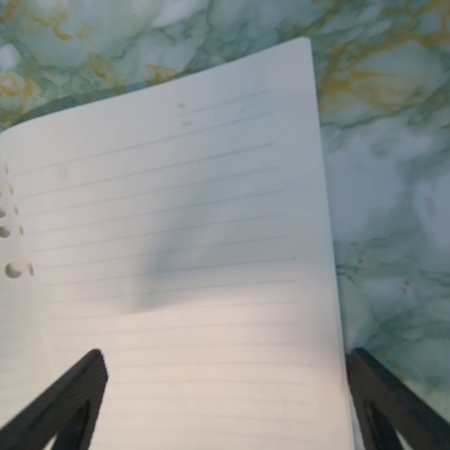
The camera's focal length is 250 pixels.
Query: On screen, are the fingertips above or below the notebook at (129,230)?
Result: below
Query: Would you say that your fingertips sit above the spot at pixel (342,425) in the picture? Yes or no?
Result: yes
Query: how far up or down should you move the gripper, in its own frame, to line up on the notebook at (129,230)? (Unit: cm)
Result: 3.3 up
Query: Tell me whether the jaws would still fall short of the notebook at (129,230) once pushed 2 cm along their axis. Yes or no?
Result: yes
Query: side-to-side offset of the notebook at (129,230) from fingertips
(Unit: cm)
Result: 3.9 left
